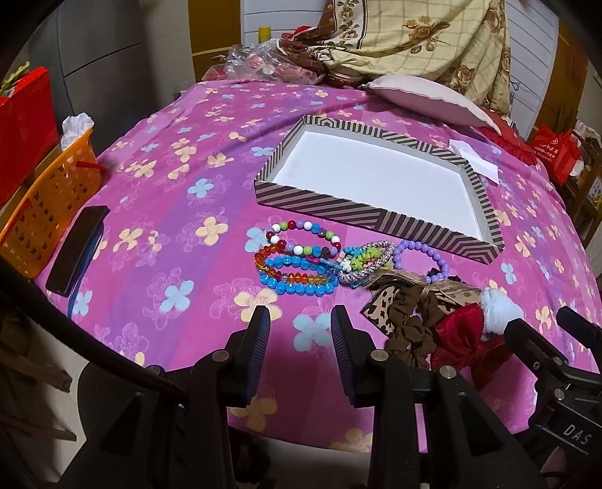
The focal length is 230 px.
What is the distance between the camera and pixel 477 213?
0.953ft

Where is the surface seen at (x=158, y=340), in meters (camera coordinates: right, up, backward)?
(-0.136, -0.084, -0.179)

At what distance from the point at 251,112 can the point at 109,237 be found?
1.396 feet

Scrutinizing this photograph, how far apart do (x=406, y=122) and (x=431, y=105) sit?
0.319ft

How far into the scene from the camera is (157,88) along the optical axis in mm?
1085

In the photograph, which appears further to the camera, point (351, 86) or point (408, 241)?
point (351, 86)

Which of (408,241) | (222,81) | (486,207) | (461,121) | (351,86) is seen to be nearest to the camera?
(408,241)

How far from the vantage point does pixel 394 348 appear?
0.172 metres

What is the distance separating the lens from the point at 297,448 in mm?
135

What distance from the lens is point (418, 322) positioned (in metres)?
0.178

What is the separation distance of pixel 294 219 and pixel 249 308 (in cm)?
11.8

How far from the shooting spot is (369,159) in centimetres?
35.6

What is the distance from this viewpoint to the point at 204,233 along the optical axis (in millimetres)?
254

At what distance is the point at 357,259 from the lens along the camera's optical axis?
0.742ft

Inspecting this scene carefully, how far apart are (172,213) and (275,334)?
0.694 feet

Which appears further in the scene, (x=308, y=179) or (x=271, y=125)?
(x=271, y=125)

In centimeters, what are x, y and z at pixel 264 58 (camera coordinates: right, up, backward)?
(-15.3, 79.7, -69.5)

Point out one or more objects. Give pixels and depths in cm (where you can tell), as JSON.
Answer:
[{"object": "white paper", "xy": [478, 158], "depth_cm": 38.7}, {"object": "red bow", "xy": [466, 334], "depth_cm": 15.8}, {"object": "striped shallow box", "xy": [383, 220], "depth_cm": 24.5}, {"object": "purple bead bracelet", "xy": [421, 255]}, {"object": "white fluffy scrunchie", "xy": [496, 308], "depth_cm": 16.3}, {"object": "plastic bag", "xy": [263, 64], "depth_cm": 70.6}]
